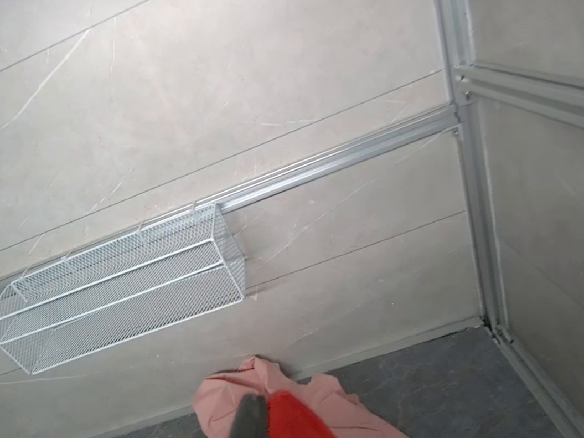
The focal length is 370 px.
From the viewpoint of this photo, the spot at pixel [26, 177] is 0.617 meters away.
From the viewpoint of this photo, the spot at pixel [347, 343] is 0.833 meters away.
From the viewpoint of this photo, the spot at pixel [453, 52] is 0.557 meters away.
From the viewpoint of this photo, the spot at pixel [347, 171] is 0.662 meters away.
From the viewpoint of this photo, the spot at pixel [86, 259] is 0.660 meters away.
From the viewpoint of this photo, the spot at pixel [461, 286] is 0.792 meters away.
